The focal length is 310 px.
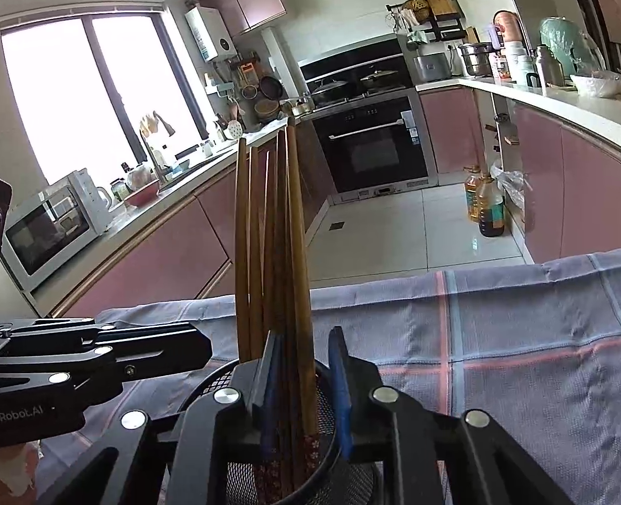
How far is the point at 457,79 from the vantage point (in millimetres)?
1661

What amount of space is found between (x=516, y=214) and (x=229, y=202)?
139.9 cm

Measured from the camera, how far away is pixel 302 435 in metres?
0.12

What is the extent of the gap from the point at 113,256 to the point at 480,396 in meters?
0.92

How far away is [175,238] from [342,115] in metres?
1.63

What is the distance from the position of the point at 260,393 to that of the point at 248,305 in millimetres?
57

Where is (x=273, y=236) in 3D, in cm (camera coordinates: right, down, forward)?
(-1.6, -0.7, 13.5)

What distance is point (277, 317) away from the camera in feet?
0.42

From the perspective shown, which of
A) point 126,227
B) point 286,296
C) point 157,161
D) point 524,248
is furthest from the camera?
point 157,161

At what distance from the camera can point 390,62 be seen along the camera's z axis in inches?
80.71

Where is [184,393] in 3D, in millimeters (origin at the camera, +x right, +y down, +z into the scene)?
(-126, 142, 264)

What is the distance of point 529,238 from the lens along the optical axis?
1082mm

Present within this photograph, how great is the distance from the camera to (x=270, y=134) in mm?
1725

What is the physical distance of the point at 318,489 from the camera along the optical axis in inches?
3.36

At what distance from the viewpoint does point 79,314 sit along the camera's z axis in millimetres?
620

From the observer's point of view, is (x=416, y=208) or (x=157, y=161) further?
(x=416, y=208)

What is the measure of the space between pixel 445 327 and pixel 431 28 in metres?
2.69

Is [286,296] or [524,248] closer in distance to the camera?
[286,296]

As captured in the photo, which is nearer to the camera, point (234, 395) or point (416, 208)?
point (234, 395)

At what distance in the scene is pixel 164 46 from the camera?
1.81m

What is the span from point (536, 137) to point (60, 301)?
1482 millimetres

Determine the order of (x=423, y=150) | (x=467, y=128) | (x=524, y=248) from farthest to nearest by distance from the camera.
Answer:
(x=423, y=150), (x=467, y=128), (x=524, y=248)

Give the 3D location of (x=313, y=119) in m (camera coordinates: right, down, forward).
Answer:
(0.026, -1.013, 2.170)
